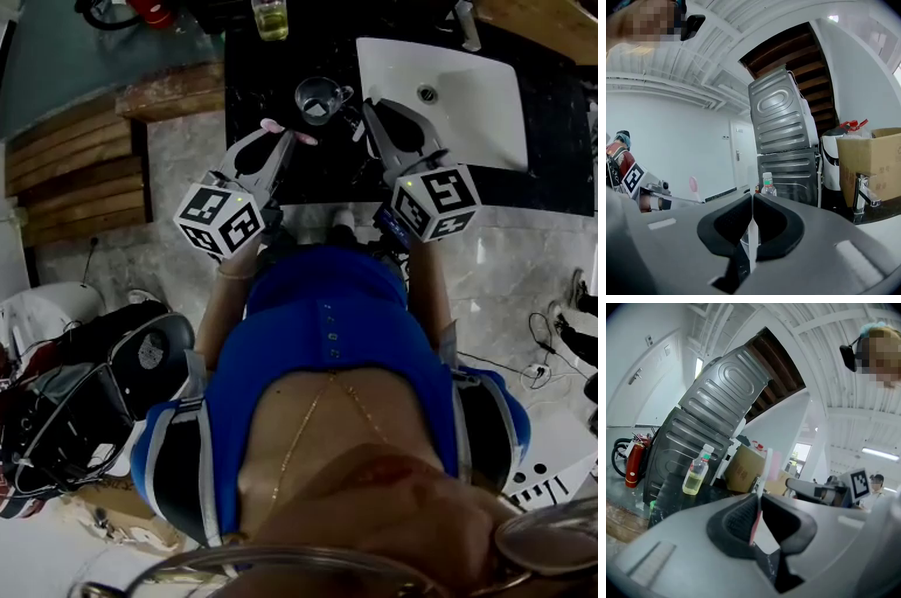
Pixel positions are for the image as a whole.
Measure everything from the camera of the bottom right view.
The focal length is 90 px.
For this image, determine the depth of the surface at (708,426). The camera is 59.0 cm from the surface at (708,426).
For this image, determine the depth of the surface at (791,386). The camera is 141.8 cm from the surface at (791,386).
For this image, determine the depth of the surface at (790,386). The camera is 143.8 cm from the surface at (790,386).
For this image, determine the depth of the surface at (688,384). The camera is 259.8 cm from the surface at (688,384).
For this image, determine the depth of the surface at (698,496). The camera is 29.8 cm from the surface at (698,496).
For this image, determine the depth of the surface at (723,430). The camera is 65.7 cm from the surface at (723,430).
